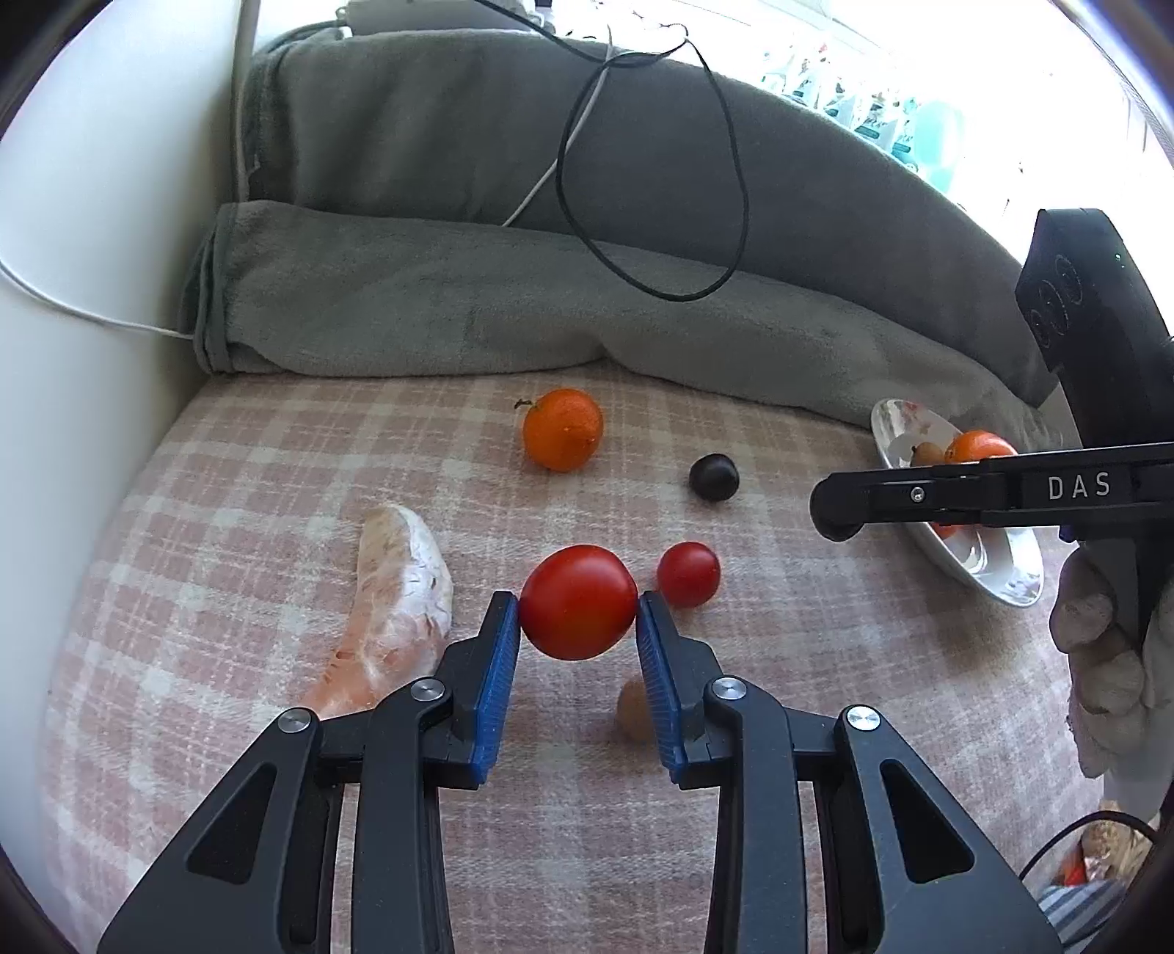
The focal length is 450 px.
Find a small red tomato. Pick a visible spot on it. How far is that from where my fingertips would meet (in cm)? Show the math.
Where the fingertips would meet: at (577, 605), depth ~ 13.1 cm
Small red tomato: at (688, 573), depth ~ 15.8 cm
Forward = object depth - fingertip depth = 15.8 - 13.1 = 2.7 cm
Right of the fingertips ~ 4.0 cm
Down from the fingertips ~ -0.4 cm
Total distance = sqrt(forward**2 + right**2 + down**2) = sqrt(2.7**2 + 4.0**2 + (-0.4)**2) = 4.8 cm
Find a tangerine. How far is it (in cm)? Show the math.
Location: (563, 428)
Opposite edges: (545, 469), (579, 390)
Apparent size = sqrt((579 - 545)**2 + (469 - 390)**2) = 86 px
Physical size ~ 3.7 cm
Depth = focal length * physical size / apparent size = 450 * 3.7 / 86 = 19.4 cm
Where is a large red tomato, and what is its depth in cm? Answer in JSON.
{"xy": [579, 601], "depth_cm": 11.0}
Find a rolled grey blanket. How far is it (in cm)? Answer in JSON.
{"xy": [513, 309], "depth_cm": 22.4}
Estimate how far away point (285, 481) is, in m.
0.17
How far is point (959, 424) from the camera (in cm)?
29.8
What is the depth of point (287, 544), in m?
0.15
